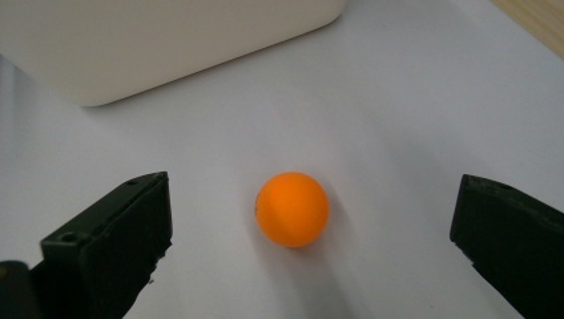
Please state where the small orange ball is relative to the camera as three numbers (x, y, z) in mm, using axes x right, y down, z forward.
(5, 24, 142)
